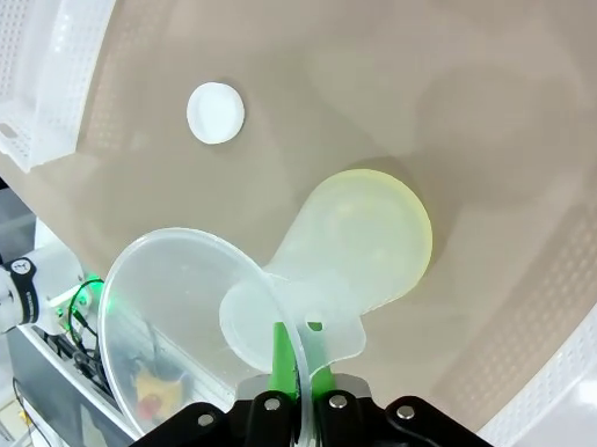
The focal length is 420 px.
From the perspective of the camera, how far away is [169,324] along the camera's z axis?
17.5 centimetres

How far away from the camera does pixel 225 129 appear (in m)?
0.352

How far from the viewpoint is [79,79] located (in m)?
0.406

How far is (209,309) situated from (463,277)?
206 mm

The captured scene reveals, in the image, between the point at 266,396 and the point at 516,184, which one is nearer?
the point at 266,396

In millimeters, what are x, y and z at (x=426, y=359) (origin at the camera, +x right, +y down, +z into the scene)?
(108, 113, 328)

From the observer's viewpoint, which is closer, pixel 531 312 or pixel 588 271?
pixel 588 271

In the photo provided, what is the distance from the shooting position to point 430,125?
286 millimetres

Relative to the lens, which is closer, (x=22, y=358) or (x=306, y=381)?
(x=306, y=381)

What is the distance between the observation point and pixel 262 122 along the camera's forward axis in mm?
342

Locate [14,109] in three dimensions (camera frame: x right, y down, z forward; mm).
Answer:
(-396, -167, 480)

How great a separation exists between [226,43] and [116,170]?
0.196m

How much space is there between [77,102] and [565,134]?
0.476m

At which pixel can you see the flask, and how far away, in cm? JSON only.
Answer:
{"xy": [369, 240], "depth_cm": 32.2}

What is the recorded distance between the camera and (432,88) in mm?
278

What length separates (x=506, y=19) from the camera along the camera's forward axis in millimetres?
242

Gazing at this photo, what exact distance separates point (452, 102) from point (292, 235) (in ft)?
0.553

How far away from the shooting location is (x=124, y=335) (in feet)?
0.565
